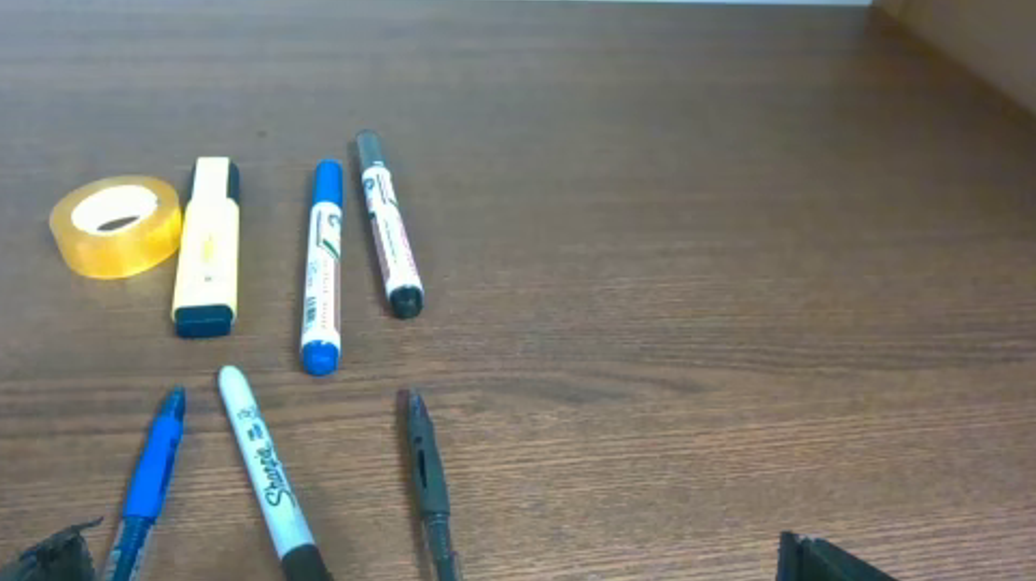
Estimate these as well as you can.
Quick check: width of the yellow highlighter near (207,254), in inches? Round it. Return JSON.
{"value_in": 1}

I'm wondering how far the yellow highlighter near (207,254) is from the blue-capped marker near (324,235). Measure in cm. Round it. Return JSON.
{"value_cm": 5}

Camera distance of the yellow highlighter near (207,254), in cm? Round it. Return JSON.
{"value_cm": 31}

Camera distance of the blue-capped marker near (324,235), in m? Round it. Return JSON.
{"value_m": 0.33}

